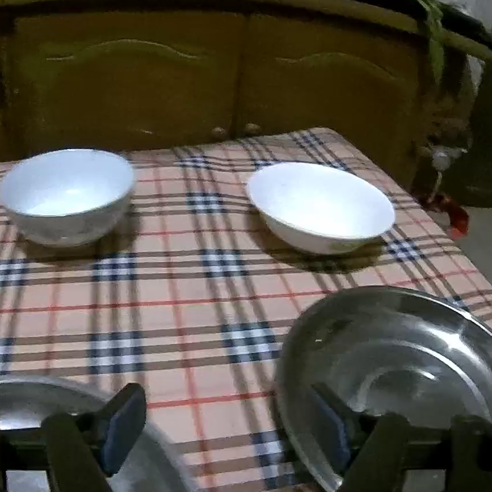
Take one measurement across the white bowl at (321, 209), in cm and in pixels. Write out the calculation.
Real size ≈ 14.1 cm
Opposite edges: (248, 196), (393, 223)
Size in pixels = √((393 − 248)² + (223 − 196)²) = 147 px
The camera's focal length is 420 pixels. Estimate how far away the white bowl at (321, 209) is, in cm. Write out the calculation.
Distance from the camera = focal length × real size ÷ size in pixels = 420 × 14.1 ÷ 147 = 40.3 cm
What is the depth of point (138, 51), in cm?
56.0
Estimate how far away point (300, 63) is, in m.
0.611
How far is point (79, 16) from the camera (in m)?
0.503
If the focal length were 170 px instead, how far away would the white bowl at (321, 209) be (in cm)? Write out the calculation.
Distance from the camera = focal length × real size ÷ size in pixels = 170 × 14.1 ÷ 147 = 16.3 cm
